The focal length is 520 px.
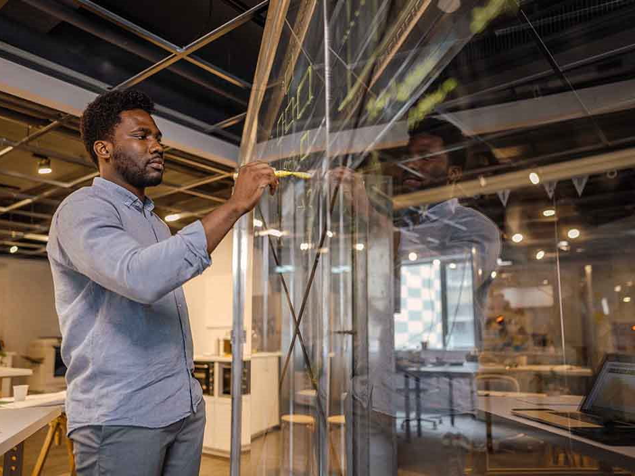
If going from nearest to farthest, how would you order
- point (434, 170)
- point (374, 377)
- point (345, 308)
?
point (345, 308)
point (374, 377)
point (434, 170)

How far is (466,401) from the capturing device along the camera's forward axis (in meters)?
4.46

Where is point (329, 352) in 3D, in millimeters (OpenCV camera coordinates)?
(29, 277, 1248)

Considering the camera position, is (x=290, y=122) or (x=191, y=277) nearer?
(x=191, y=277)

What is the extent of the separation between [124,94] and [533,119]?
226 inches

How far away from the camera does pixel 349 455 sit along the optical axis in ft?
5.13

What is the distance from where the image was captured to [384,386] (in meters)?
2.41

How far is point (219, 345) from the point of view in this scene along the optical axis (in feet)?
19.6

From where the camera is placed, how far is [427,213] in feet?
19.4

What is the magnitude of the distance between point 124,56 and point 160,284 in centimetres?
362

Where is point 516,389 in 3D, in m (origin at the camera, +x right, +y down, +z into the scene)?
(2.53, 1.92, 6.58)

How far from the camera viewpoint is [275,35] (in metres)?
1.72

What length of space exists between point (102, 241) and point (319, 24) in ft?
2.32

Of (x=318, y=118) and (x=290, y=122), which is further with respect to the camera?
(x=290, y=122)

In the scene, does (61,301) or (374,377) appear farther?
(374,377)

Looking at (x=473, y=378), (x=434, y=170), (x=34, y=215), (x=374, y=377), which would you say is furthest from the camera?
(x=34, y=215)

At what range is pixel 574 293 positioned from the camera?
878cm

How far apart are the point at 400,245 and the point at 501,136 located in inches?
77.2

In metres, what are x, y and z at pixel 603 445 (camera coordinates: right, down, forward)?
(0.60, 0.43, 1.08)

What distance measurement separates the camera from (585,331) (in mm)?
8567

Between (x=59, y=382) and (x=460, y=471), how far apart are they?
8.85m

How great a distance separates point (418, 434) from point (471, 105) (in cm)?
356

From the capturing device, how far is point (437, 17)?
6.86 ft
